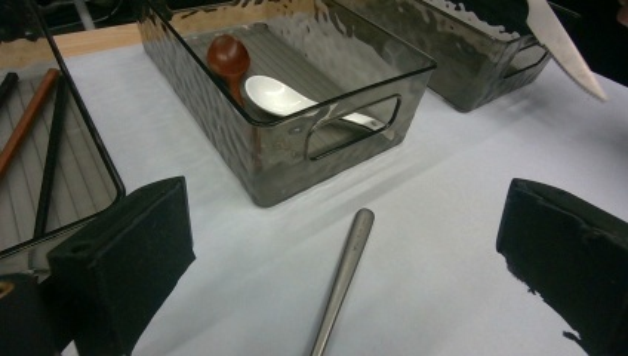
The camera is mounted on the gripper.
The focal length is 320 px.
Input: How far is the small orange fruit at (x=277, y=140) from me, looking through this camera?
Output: I can't see the small orange fruit here.
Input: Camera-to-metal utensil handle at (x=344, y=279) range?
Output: Its depth is about 0.194 metres.
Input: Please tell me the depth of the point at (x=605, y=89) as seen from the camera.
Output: 0.396 metres from the camera.
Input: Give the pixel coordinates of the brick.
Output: I don't see the brick anywhere in the frame.
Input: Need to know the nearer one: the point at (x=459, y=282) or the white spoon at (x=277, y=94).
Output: The closer one is the point at (x=459, y=282).
